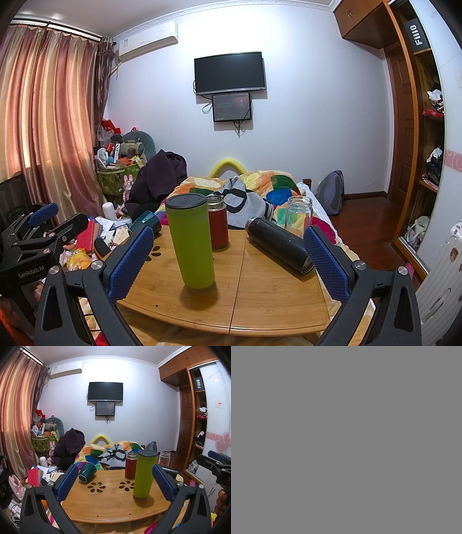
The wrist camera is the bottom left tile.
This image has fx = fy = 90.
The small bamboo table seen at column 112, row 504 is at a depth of 25 centimetres.
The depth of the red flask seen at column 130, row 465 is 40 centimetres.
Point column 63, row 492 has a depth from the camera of 6 centimetres.
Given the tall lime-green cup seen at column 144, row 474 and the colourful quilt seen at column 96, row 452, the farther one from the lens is the colourful quilt.
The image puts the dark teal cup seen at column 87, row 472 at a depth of 37 centimetres.
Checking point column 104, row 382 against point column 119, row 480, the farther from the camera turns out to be point column 104, row 382.
